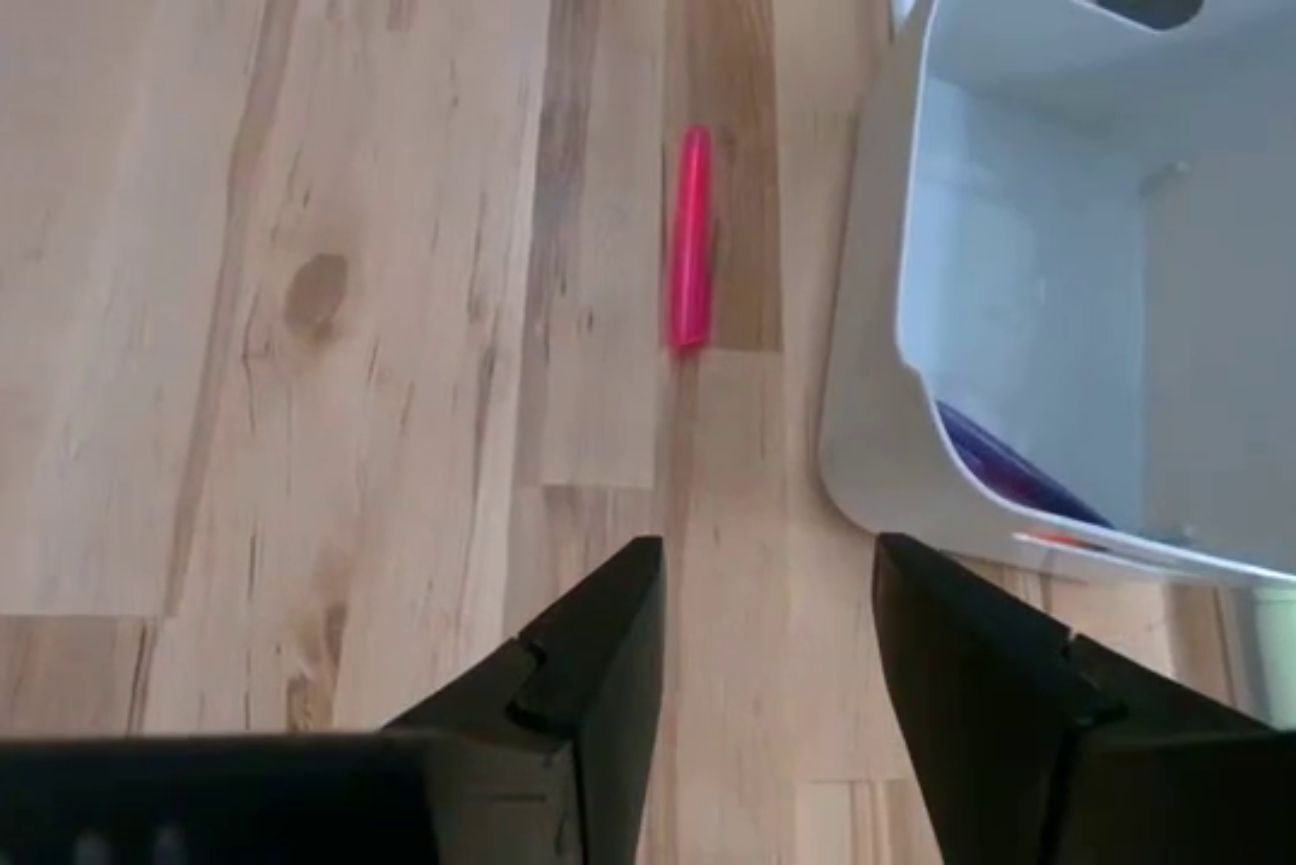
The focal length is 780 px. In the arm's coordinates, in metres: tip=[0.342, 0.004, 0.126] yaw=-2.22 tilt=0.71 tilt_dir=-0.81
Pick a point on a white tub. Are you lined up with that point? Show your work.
White tub: at (1123, 314)
Spot straight below the gripper: (679, 642)
Gap right in the picture ~ 0.167 m
Gap up in the picture ~ 0.121 m
Picture right, in the arm's axes = (cos(yaw), sin(yaw)) = (cos(-2.22), sin(-2.22)) = (-0.605, -0.797)
Picture up, in the arm's axes = (-sin(yaw), cos(yaw)) = (0.797, -0.605)
Move = gap right * picture right + gap up * picture up = 0.167 * (-0.605, -0.797) + 0.121 * (0.797, -0.605) = (-0.005, -0.206) m
New position = tip + move = (0.342, 0.004) + (-0.005, -0.206) = (0.337, -0.202) m
Length of the move = sqrt((-0.005)**2 + (-0.206)**2) = 0.206 m
Lined up (within 0.02 m)? 0.206 >= 0.02, so no
